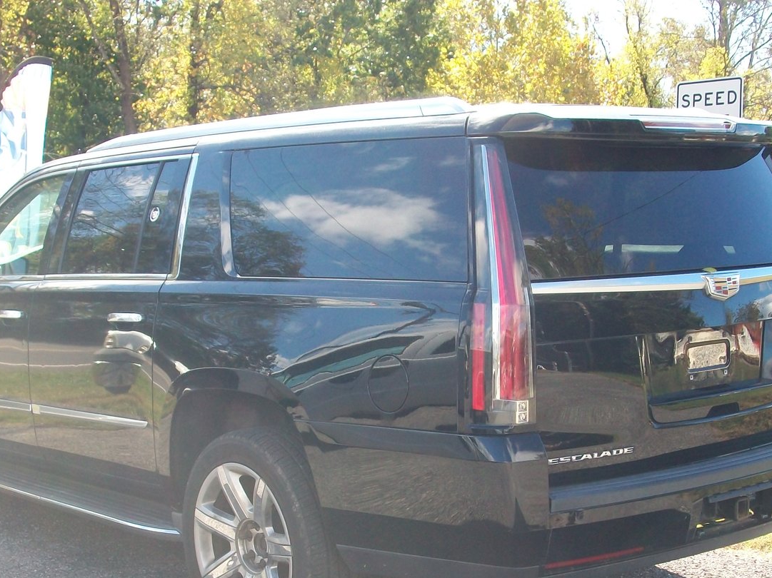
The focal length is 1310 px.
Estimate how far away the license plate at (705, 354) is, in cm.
416.8
